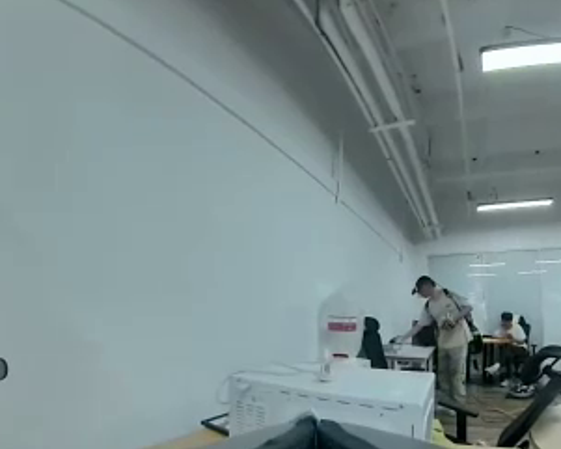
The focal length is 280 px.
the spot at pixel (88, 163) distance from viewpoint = 2.8 ft
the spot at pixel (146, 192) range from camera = 3.3 ft
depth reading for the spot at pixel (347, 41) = 5.9 ft
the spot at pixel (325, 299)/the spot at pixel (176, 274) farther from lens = the spot at pixel (325, 299)
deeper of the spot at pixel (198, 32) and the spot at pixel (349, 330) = the spot at pixel (349, 330)
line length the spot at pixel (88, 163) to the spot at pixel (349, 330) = 5.5 ft
